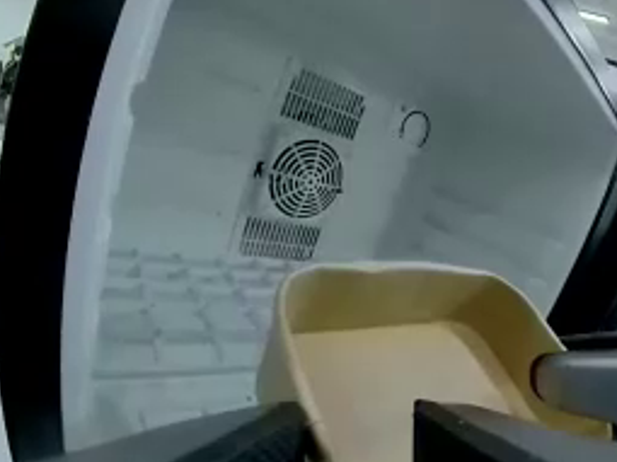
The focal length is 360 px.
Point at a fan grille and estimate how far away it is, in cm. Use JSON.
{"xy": [308, 172], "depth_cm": 34.8}
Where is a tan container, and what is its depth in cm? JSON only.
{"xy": [366, 339], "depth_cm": 16.4}
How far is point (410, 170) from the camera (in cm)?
44.0
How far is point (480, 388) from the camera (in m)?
0.177
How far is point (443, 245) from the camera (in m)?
0.433
